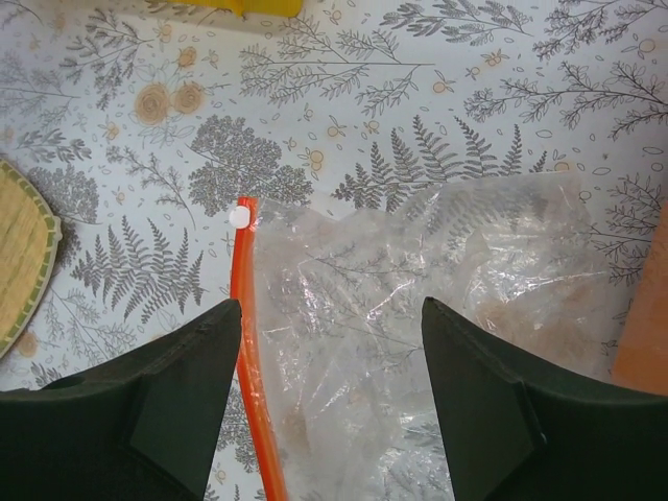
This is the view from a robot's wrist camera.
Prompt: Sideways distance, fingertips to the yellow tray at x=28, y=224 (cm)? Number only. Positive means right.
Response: -31.5

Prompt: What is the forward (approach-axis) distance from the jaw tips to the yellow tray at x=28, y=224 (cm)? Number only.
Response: 21.0

